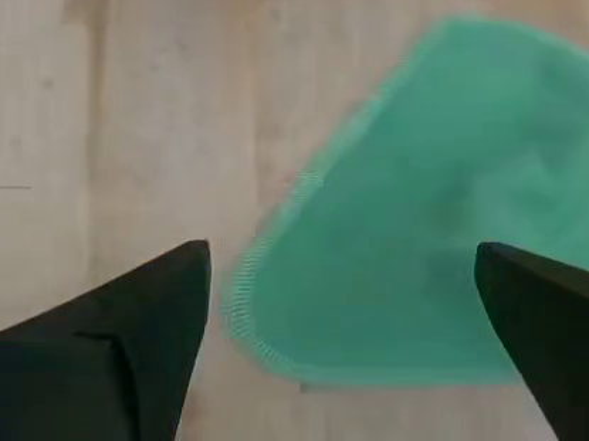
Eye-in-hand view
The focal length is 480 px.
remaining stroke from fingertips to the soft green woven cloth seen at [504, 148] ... 78 mm.
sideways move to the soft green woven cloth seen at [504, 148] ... Right: 68 mm.
